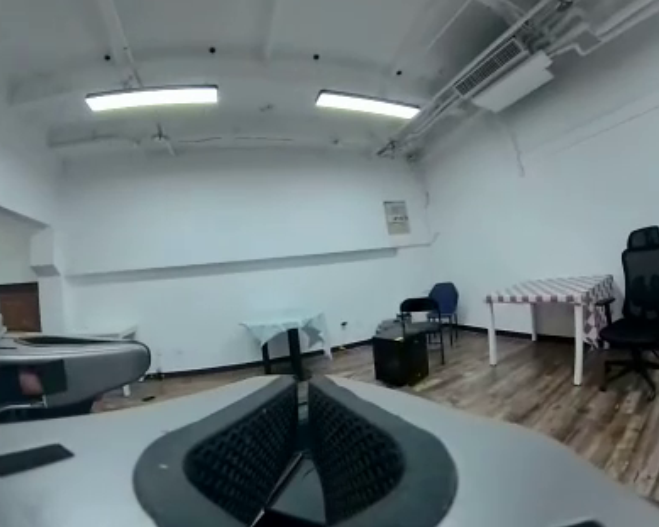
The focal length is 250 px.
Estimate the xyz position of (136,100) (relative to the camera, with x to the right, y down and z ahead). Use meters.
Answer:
(-1.849, -1.588, 1.822)

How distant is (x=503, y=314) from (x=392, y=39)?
398.8cm

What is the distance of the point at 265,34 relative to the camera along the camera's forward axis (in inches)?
83.06

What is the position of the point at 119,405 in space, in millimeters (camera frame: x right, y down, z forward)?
(-2428, 1735, 2255)

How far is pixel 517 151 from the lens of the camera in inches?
117.35

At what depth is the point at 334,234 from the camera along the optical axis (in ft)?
13.717

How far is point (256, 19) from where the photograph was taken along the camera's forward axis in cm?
191.1

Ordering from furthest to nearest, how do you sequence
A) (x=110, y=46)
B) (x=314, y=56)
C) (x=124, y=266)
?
(x=124, y=266)
(x=314, y=56)
(x=110, y=46)

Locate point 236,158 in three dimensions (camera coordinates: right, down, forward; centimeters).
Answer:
(-147.1, -168.5, 374.7)

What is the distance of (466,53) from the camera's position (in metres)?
2.611

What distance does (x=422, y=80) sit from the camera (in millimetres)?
3141

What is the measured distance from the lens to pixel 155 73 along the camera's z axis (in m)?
2.169

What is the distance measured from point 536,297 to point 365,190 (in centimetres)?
309.7

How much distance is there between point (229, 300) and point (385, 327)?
2.486 m

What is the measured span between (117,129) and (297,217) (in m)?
3.075

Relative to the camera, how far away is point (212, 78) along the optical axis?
2.510 m

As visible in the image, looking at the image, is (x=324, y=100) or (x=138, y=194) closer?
(x=324, y=100)

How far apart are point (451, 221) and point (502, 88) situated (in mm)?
2270

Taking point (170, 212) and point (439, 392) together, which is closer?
point (439, 392)

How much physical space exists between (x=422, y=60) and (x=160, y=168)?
13.462 ft

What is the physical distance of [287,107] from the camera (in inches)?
130.06

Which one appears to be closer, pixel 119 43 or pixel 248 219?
pixel 119 43

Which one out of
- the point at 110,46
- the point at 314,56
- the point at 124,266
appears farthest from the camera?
the point at 124,266
